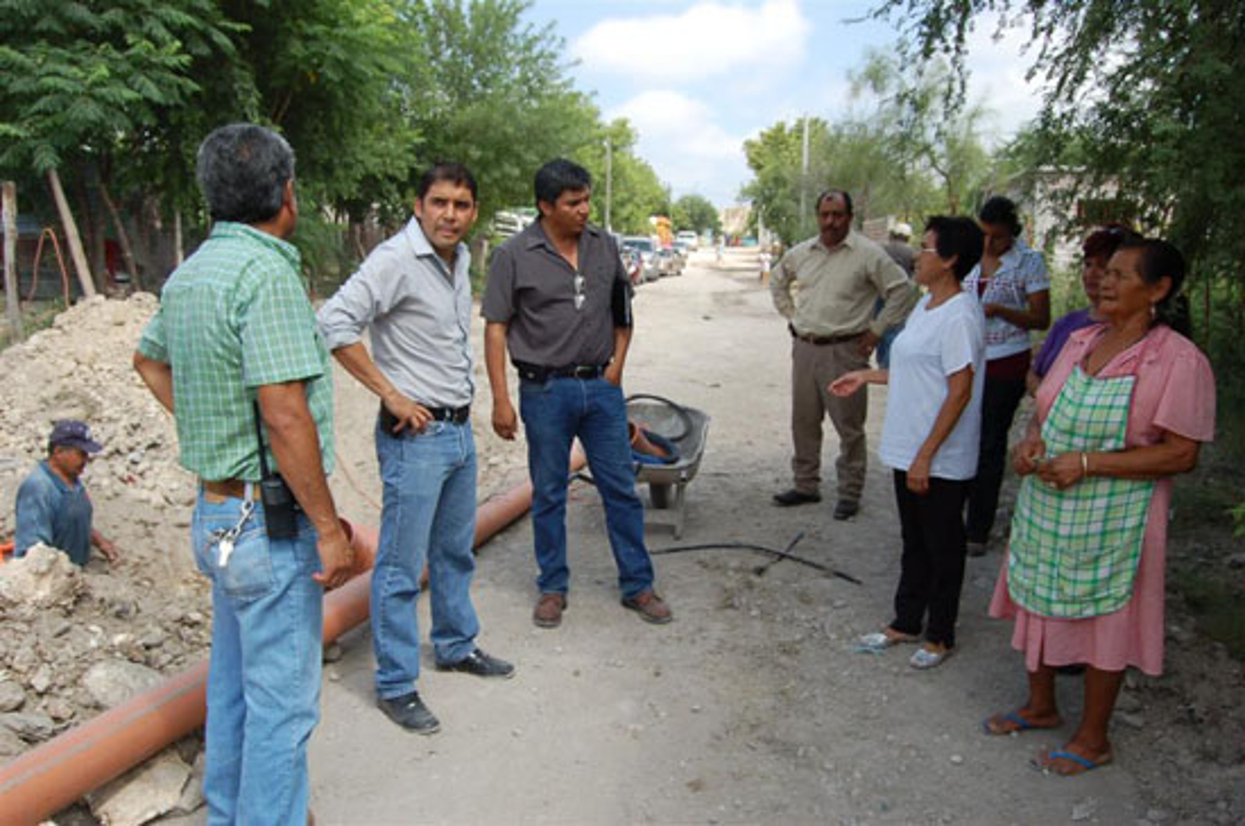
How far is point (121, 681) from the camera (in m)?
3.785
